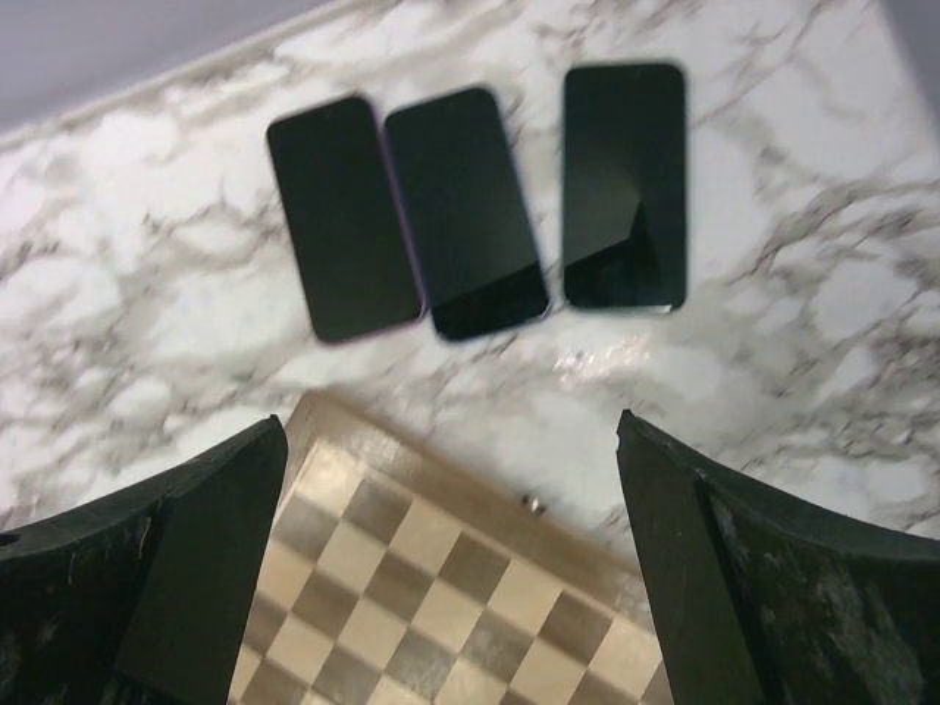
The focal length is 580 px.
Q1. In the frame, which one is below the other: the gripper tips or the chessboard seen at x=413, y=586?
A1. the chessboard seen at x=413, y=586

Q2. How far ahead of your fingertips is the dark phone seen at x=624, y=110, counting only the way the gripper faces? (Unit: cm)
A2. 24.2

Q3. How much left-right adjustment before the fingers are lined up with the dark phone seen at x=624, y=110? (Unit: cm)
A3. right: 9.6

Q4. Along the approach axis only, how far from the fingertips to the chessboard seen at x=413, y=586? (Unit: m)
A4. 0.025

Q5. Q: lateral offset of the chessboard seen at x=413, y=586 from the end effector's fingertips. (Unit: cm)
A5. left: 2.7

